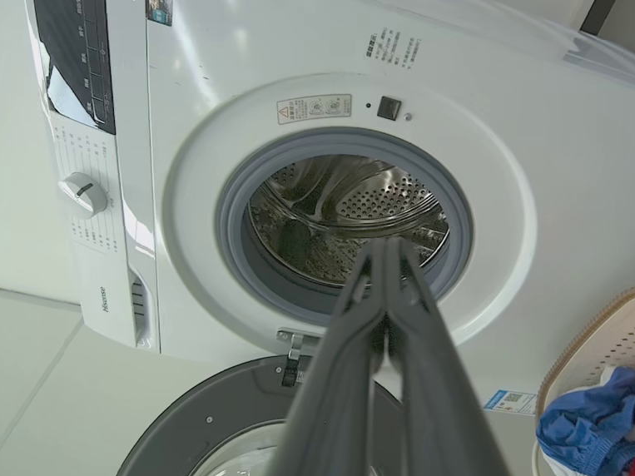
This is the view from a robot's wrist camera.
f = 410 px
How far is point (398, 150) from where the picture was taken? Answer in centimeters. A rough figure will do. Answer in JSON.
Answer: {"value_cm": 46}
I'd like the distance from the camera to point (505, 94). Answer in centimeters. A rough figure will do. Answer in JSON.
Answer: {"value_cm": 39}
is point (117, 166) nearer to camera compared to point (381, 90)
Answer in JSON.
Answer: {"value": false}
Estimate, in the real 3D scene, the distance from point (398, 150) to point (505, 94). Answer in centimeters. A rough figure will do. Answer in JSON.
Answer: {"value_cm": 13}
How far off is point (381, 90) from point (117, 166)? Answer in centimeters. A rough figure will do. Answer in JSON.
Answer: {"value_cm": 32}
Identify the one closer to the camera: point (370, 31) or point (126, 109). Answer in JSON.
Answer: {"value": "point (370, 31)"}
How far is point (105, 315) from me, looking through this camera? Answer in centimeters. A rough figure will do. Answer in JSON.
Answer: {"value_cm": 68}
